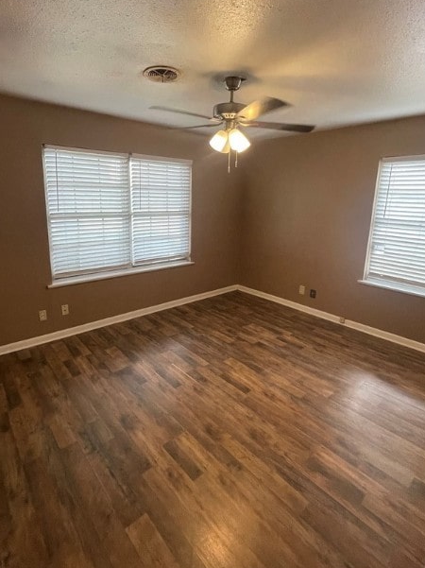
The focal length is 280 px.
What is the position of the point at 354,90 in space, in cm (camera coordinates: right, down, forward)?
(111, -153, 210)

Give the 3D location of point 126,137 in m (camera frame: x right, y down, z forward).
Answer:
(-1.01, -1.73, 3.11)

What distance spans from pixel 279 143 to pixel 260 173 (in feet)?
1.66

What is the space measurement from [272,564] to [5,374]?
245cm

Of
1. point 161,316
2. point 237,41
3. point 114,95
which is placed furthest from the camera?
point 161,316

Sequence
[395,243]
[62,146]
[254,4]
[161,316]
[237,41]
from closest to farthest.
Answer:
[254,4] → [237,41] → [62,146] → [395,243] → [161,316]

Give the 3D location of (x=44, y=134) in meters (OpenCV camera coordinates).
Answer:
(-1.65, -1.48, 2.58)

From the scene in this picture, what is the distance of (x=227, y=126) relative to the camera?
1.97 meters

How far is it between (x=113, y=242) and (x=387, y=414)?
317cm

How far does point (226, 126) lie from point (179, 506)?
2378mm

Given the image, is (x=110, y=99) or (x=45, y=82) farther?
(x=110, y=99)

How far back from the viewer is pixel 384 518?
1.59 meters

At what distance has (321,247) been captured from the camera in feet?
12.5

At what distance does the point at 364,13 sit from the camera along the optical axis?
1.19 metres

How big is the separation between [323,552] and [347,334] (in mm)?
2438

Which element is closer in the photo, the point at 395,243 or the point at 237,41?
the point at 237,41

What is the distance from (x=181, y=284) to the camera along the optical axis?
420 cm

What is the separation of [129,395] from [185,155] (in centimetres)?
300

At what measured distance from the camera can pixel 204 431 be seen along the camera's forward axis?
6.74 ft

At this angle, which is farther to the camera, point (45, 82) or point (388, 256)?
point (388, 256)

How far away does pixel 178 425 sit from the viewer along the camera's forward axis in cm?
209

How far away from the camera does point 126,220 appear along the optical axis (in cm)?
342

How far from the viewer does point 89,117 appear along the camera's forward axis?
280 cm
